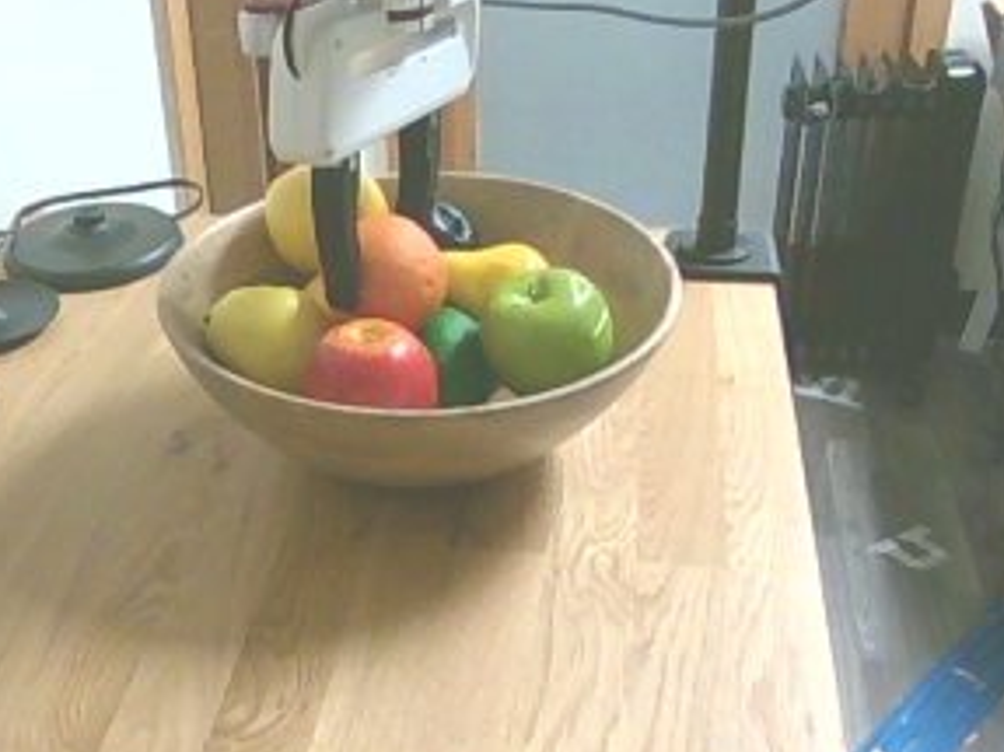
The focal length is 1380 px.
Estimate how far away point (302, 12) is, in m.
0.698
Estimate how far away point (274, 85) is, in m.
0.715
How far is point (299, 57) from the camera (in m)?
0.702
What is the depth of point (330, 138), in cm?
71.7
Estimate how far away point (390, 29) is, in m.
0.755
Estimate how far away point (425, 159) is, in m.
0.844
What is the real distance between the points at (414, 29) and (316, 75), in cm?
11.0
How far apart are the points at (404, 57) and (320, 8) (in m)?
0.081
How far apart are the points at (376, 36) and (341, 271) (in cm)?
13.5
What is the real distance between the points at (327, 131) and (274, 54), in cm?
4.8
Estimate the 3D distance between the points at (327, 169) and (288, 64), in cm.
7.5
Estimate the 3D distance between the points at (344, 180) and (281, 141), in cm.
5.2
